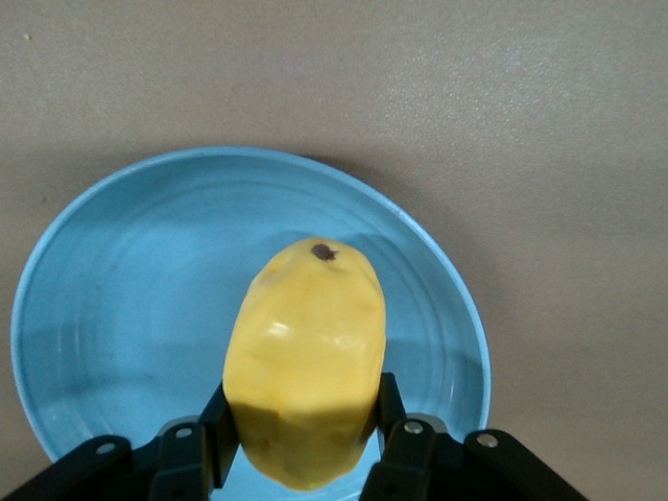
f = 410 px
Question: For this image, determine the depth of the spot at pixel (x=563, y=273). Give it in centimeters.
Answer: Depth: 16.8 cm.

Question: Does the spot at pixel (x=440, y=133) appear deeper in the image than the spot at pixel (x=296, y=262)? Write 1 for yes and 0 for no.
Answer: 1

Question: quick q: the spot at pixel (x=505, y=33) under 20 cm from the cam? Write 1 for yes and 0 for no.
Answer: 1

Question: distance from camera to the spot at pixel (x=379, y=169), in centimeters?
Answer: Roughly 16.2 cm.

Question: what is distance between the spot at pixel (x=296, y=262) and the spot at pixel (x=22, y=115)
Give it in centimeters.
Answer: Approximately 13.9 cm.

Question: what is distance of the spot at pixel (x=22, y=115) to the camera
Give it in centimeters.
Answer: Approximately 16.7 cm.

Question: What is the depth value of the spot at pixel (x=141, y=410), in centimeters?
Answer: Roughly 19.5 cm from the viewpoint.

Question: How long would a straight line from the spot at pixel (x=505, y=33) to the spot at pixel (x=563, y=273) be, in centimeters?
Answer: About 9.7 cm.

